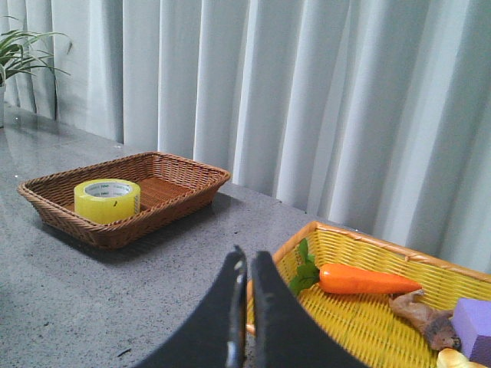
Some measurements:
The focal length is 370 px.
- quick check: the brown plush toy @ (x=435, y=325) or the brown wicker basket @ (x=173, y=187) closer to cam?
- The brown plush toy.
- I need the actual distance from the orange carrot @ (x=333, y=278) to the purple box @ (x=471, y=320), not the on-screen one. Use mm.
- 167 mm.
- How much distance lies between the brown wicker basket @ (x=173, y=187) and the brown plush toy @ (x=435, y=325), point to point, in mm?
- 569 mm.
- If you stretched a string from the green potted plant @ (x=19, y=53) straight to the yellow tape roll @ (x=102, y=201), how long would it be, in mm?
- 944 mm.
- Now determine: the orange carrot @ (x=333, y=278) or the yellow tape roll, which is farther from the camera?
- The yellow tape roll.
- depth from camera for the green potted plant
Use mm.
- 1267 mm.
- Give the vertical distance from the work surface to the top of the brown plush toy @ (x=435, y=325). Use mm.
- 37 mm.
